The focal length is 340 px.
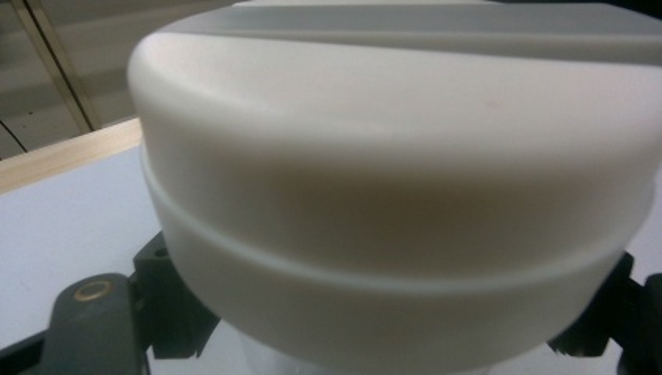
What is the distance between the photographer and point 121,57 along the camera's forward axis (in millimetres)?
1185

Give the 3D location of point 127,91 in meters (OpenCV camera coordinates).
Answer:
(-0.756, -0.357, 1.248)

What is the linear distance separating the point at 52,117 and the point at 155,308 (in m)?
1.397

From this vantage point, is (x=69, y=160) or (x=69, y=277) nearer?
(x=69, y=277)

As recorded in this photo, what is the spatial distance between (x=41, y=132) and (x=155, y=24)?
20.81 inches

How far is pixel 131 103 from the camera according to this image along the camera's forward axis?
1278mm

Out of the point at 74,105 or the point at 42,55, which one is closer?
the point at 42,55

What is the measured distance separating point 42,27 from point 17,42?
0.265 ft

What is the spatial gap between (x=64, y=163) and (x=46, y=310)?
0.592 feet

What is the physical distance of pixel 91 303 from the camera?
5.8cm

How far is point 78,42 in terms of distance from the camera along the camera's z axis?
3.559 feet

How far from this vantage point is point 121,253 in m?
0.173

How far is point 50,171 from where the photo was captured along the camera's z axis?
27.3 cm

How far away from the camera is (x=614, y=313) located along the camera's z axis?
0.230 feet

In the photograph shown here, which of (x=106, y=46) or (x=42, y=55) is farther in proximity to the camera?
(x=106, y=46)

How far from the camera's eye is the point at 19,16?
3.162ft

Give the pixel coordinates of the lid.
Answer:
(391, 180)

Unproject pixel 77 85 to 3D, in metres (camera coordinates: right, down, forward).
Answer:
(-0.854, -0.345, 1.129)
